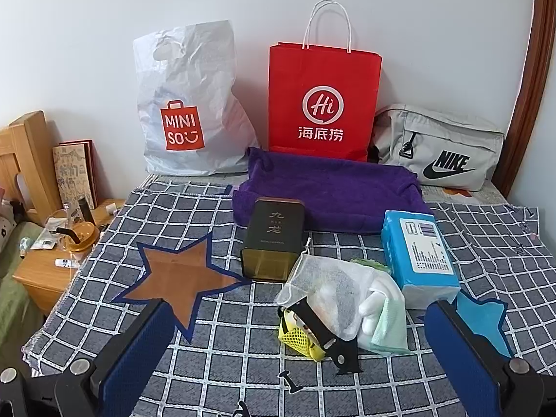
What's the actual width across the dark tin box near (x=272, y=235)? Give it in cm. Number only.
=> 8
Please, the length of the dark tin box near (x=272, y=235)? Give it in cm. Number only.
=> 13
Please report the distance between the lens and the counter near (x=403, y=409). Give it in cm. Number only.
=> 27
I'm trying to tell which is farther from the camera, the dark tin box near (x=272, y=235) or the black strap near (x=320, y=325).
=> dark tin box
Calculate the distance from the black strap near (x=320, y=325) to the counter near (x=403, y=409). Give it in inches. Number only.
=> 6
